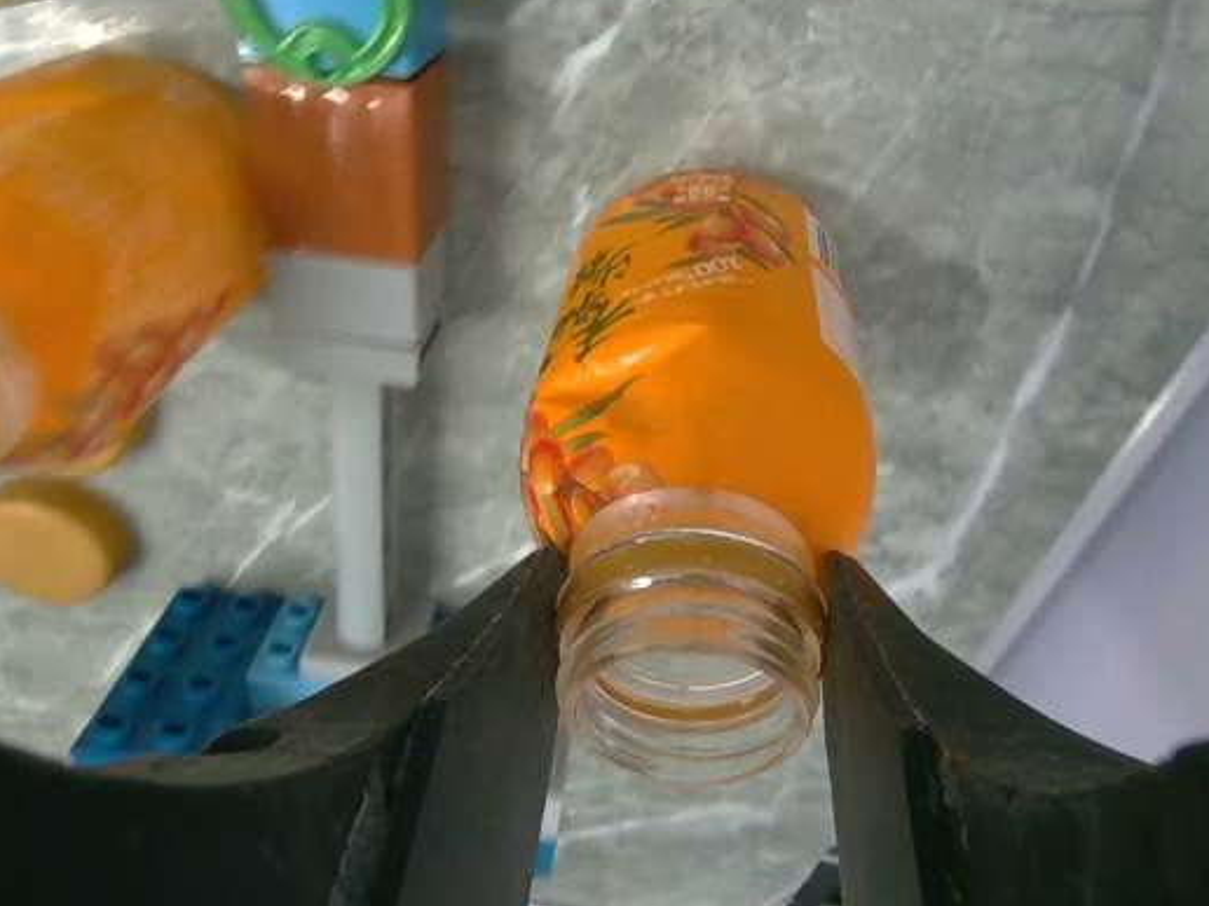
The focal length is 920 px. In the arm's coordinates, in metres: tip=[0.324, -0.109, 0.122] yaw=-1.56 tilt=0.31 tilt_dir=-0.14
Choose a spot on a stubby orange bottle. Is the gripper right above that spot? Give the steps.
Stubby orange bottle: pixel (697, 408)
Where the gripper would land: (691, 565)
Error right in the picture ≈ 0.002 m
Error up in the picture ≈ 0.025 m
Picture right, in the arm's axes = (cos(yaw), sin(yaw)) = (cos(-1.56), sin(-1.56)) = (0.011, -1.000)
Picture up, in the arm's axes = (-sin(yaw), cos(yaw)) = (1.000, 0.011)
Move = error right * picture right + error up * picture up = 0.002 * (0.011, -1.000) + 0.025 * (1.000, 0.011) = (0.025, -0.002) m
New position = tip + move = (0.324, -0.109) + (0.025, -0.002) = (0.349, -0.111) m
Distance to move = sqrt(0.025^2 + (-0.002)^2) = 0.025 m
Lined up (within 0.02 m)? 0.025 >= 0.02, so no
